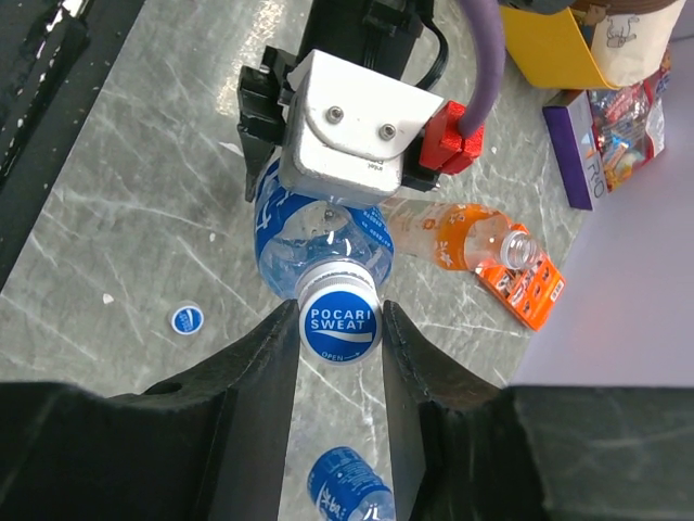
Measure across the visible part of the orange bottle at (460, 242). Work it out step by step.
True size: about 5.8 cm
Edge pixels: (458, 269), (463, 204)
Size in pixels = sqrt((463 - 458)^2 + (269 - 204)^2) = 65 px
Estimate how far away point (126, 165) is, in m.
0.365
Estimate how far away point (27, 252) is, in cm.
34.2
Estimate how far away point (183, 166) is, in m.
0.389
